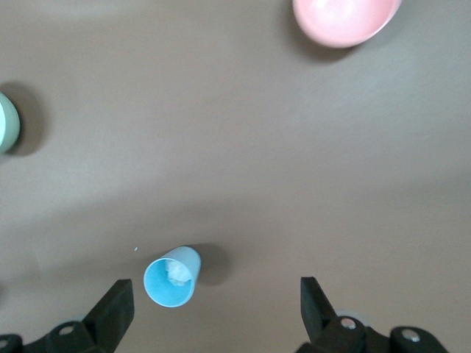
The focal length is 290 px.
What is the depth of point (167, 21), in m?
0.446
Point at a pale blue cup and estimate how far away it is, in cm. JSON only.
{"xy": [169, 294], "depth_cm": 43.1}
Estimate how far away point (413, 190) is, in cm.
43.3
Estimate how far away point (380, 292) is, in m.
0.459
